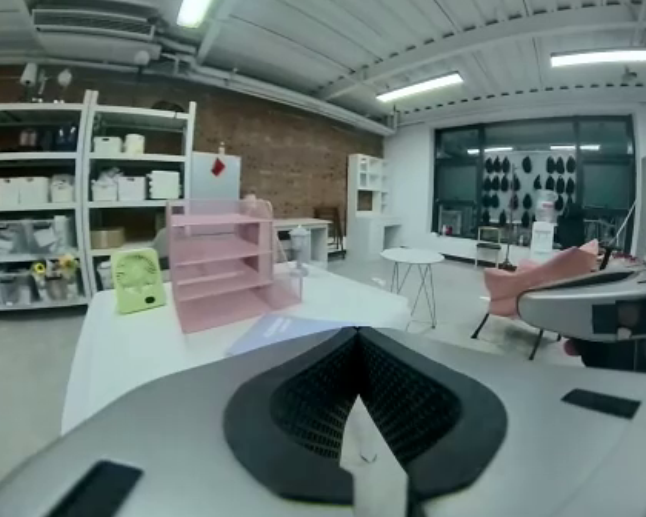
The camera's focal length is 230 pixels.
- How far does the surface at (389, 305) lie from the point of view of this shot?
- Approx. 0.65 metres.
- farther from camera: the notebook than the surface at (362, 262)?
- No.
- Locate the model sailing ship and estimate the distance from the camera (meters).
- I can't tell, because I don't see any model sailing ship.
